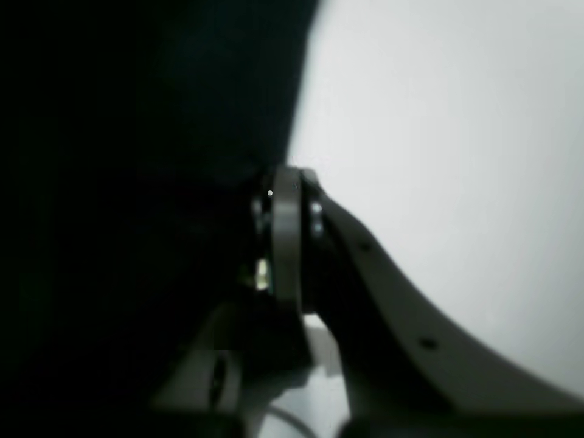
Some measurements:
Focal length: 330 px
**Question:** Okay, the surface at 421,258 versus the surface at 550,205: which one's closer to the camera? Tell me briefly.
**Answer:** The surface at 421,258 sits closer.

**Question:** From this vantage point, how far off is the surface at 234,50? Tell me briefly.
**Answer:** The depth is 12 centimeters.

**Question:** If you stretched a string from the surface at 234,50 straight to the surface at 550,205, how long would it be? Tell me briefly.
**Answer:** Approximately 20 centimeters.

